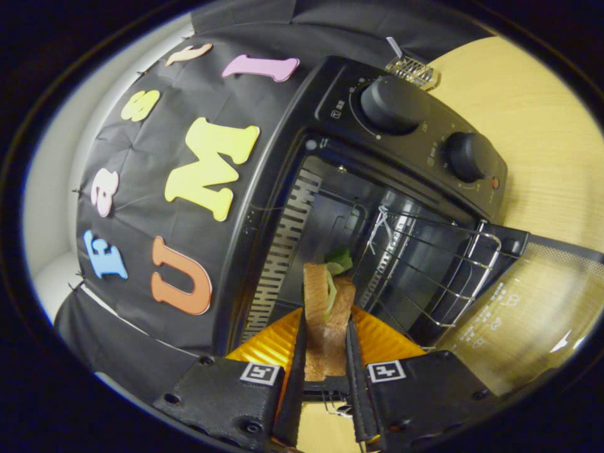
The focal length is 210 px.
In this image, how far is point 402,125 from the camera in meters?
0.09

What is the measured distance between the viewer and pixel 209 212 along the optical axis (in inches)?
26.21

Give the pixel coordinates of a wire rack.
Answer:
(439,263)

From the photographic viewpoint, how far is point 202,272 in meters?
0.68

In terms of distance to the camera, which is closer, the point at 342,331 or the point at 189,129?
the point at 342,331

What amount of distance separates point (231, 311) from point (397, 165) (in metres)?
0.13

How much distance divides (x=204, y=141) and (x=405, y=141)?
0.76 meters

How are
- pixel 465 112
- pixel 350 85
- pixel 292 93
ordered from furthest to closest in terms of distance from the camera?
pixel 292 93, pixel 465 112, pixel 350 85

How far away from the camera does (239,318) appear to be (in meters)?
0.11

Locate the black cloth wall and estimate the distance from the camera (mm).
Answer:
(170, 208), 677 mm

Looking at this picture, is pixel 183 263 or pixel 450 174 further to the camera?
pixel 183 263

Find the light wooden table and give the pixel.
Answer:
(547, 138)

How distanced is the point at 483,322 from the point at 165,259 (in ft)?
3.01

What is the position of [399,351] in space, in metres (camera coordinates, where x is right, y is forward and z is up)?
(0.046, 0.075, -0.070)

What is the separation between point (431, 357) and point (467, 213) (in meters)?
0.12

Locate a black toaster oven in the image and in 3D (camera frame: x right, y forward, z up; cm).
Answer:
(421, 145), at (6.7, 9.5, 5.5)

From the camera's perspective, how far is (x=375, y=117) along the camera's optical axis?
8.9cm

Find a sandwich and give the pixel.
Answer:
(327, 309)

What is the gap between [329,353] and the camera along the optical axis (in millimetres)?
102

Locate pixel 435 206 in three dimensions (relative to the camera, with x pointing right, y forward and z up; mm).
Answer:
(89, 118, 17)

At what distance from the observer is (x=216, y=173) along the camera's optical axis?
652 mm

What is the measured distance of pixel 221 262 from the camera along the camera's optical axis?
675mm
